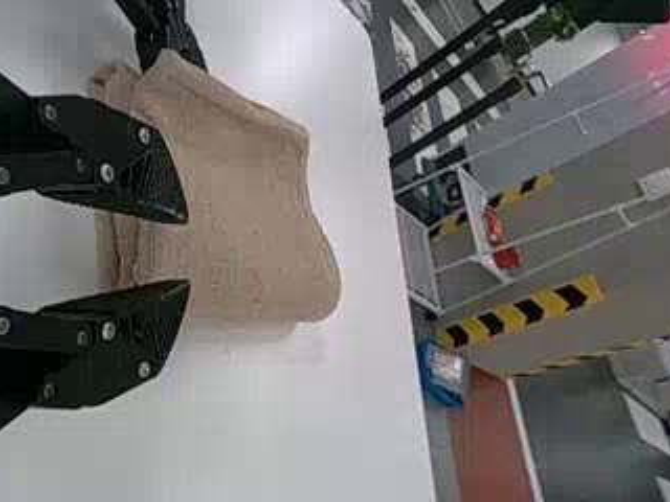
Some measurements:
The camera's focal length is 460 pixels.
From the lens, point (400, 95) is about 11.4 ft away.
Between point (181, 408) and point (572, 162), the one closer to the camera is point (181, 408).
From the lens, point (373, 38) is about 11.5 ft away.
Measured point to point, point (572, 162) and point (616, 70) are 1.7 ft apart.
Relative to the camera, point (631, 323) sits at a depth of 7.0 ft.
